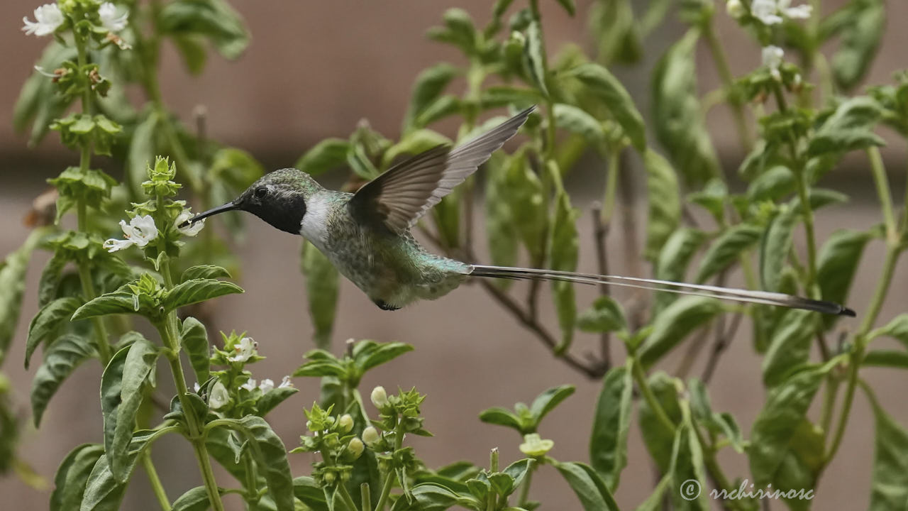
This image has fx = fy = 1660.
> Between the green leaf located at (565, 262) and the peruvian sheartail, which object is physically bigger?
the peruvian sheartail
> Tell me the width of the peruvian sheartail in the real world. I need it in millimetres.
31 mm
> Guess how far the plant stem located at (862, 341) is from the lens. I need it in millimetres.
390 mm
